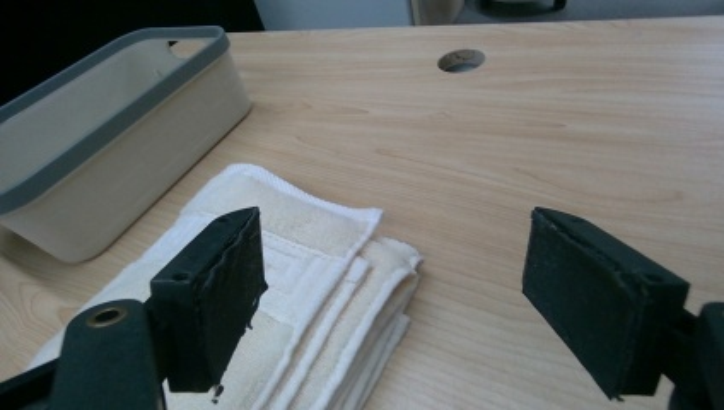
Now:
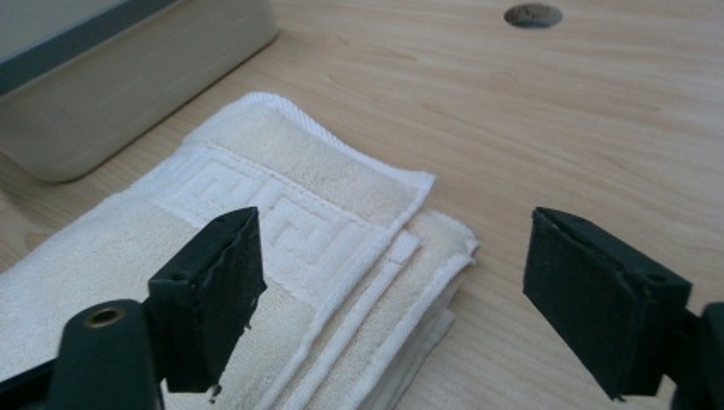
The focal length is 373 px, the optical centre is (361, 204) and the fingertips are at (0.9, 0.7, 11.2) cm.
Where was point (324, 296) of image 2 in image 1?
[299, 316]
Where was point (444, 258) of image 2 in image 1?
[389, 273]
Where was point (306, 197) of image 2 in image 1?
[280, 243]
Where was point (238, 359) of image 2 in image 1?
[238, 372]
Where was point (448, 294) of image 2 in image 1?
[399, 301]
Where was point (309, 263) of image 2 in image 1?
[287, 293]
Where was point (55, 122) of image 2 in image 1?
[75, 213]
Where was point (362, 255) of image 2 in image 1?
[326, 280]
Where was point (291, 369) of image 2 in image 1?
[278, 373]
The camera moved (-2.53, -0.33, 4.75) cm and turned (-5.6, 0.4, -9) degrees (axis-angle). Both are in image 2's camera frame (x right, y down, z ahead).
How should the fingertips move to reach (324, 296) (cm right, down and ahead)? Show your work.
Same point in image 1: (299, 316)
Lens distortion: small
Corrected for the turn = (299, 316) rotated by (5.6, -0.4, 9) degrees = (284, 267)
Disparity in x = 284 - 324 = -40 px
Pixels from centre = 284 - 361 = -77 px
Depth = (focal length * move right - pixels from centre * move ahead) / disparity = (373 * (-2.53) - (-77) * 4.75) / (-40) = (-943.69 - (-365.75)) / (-40) = -577.94 / (-40) = 14.4 cm
Right of the camera = (x - centre x) * depth / focal length = (324 - 361) * 14.4 / 373 = -1.4 cm
Down from the camera = (y - centre y) * depth / focal length = (296 - 204) * 14.4 / 373 = 3.6 cm
From the fingertips = (right, down, depth) - fingertips = (-1.4, 3.6, 14.4) - (0.9, 0.7, 11.2) = (-2.3, 2.9, 3.2) cm
Between the fingers? no
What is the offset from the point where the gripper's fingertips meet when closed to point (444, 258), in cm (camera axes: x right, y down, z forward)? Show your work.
Same point in image 1: (389, 273)
Lens distortion: small
Corrected for the turn = (389, 273) rotated by (5.6, -0.4, 9) degrees = (378, 239)
Disparity in x = 378 - 444 = -66 px
Pixels from centre = 378 - 361 = 17 px
Depth = (focal length * move right - pixels from centre * move ahead) / disparity = (373 * (-2.53) - 17 * 4.75) / (-66) = (-943.69 - 80.75) / (-66) = -1024.44 / (-66) = 15.5 cm
Right of the camera = (x - centre x) * depth / focal length = (444 - 361) * 15.5 / 373 = 3.4 cm
Down from the camera = (y - centre y) * depth / focal length = (258 - 204) * 15.5 / 373 = 2.2 cm
From the fingertips = (right, down, depth) - fingertips = (3.4, 2.2, 15.5) - (0.9, 0.7, 11.2) = (2.5, 1.5, 4.3) cm
Between the fingers? no
